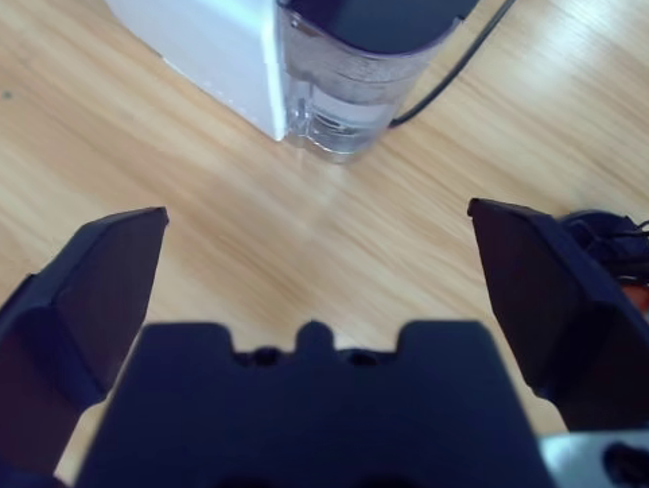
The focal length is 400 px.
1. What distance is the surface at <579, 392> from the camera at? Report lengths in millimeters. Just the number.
85
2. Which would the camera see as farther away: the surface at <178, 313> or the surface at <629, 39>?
surface at <629, 39>
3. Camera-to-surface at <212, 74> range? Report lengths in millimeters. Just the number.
286
